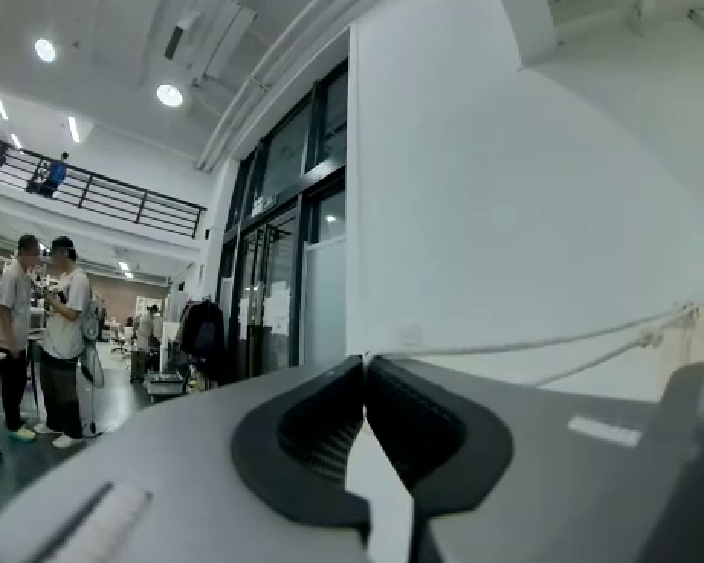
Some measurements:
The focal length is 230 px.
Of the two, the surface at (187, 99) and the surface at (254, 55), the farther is the surface at (187, 99).
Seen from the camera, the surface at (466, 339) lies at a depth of 2.8 ft.
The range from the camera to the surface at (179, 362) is 13.0 ft.
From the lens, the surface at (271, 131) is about 13.7 ft away.
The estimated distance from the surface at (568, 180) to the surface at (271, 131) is 17.2 ft.
